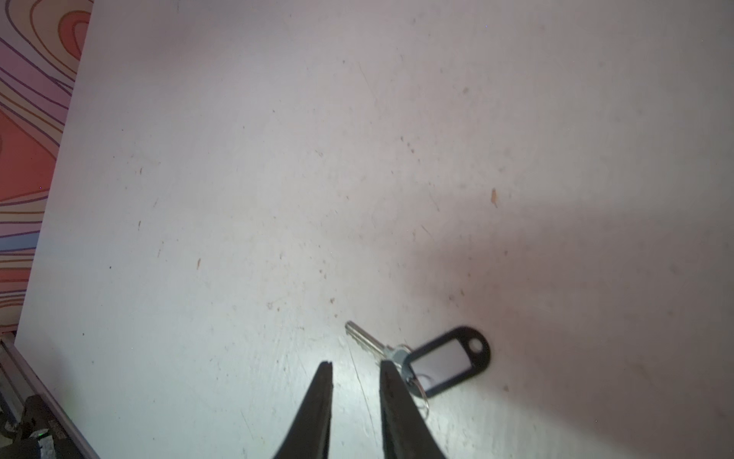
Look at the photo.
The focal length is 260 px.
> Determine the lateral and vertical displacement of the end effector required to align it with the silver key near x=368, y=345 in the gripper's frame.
7 mm to the right, 42 mm down
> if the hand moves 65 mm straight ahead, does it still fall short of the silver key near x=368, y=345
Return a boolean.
False
